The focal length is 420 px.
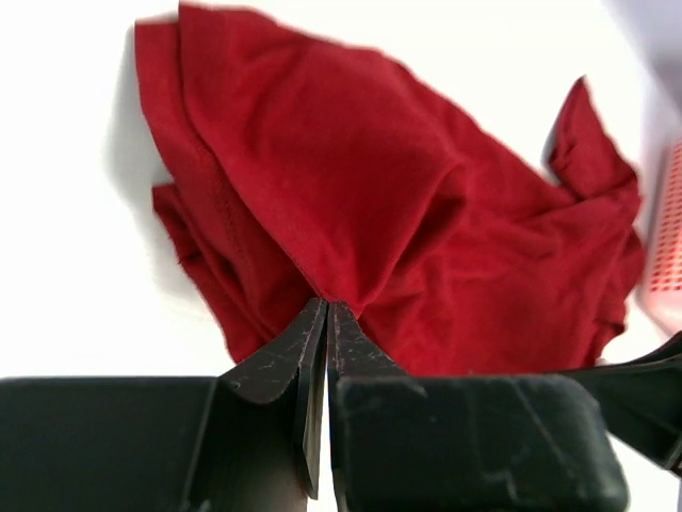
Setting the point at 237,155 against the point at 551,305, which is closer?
the point at 237,155

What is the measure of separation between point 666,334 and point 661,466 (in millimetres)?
413

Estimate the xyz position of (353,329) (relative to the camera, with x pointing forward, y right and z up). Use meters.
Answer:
(0.111, 0.002, -0.018)

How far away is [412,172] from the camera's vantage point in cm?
19.8

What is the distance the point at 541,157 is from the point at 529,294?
5.49 inches

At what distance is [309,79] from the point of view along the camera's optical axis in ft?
0.695

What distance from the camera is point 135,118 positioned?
205 mm

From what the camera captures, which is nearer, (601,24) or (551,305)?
(551,305)

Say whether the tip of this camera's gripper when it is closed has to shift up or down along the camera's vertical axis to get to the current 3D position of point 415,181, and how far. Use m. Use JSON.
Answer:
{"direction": "up", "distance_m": 0.054}

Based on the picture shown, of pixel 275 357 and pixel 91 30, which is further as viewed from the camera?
pixel 91 30

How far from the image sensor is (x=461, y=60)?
34.7 centimetres

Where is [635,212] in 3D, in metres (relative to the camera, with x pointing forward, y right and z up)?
(0.454, 0.321, 0.054)

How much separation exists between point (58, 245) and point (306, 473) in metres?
0.173

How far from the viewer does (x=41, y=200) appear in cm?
18.3

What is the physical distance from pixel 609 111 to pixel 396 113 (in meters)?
0.435

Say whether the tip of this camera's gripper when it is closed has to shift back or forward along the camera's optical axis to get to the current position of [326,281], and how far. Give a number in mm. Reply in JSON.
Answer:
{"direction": "forward", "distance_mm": 47}

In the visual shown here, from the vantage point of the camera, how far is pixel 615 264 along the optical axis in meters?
0.455

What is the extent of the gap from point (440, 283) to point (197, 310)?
142 millimetres

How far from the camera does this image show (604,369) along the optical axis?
0.286m

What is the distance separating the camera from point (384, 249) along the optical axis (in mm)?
207

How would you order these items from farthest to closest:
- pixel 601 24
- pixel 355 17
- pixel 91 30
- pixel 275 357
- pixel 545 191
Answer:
pixel 601 24 > pixel 545 191 > pixel 355 17 > pixel 91 30 > pixel 275 357

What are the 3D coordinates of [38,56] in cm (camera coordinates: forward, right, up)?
(18.3, -13.5, 9.1)

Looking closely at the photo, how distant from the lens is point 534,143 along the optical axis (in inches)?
16.02

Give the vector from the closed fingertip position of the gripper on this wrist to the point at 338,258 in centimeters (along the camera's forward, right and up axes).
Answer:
(5.6, 0.3, 1.8)

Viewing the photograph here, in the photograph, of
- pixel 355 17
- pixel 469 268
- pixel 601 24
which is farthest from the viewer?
pixel 601 24

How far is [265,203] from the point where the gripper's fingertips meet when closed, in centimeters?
7.5

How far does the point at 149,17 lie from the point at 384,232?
161 mm
